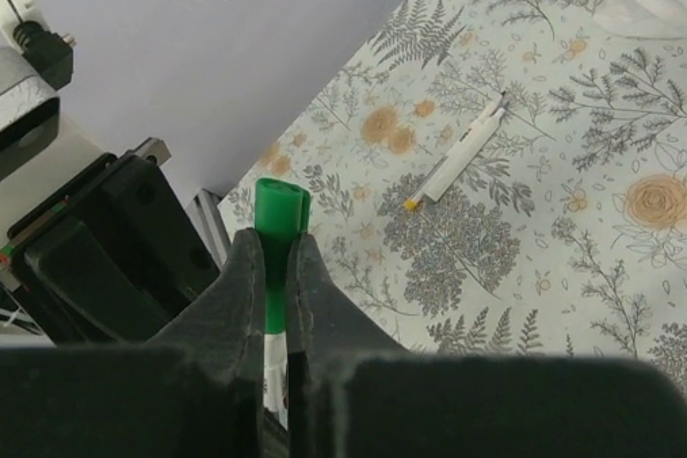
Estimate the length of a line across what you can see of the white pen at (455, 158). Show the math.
Physical size ≈ 11.8 cm
Edge pixels: (412, 210), (500, 107)
Size in the image = √((500 - 412)² + (210 - 107)²) = 135 px
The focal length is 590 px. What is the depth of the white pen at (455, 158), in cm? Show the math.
Distance from the camera = focal length · physical size / size in the image = 590 · 11.8 / 135 = 51.6 cm
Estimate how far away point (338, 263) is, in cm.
57.4
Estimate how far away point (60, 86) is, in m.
0.200
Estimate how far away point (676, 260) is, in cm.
37.1
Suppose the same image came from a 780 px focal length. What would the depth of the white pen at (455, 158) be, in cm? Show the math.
Distance from the camera = focal length · physical size / size in the image = 780 · 11.8 / 135 = 68.2 cm
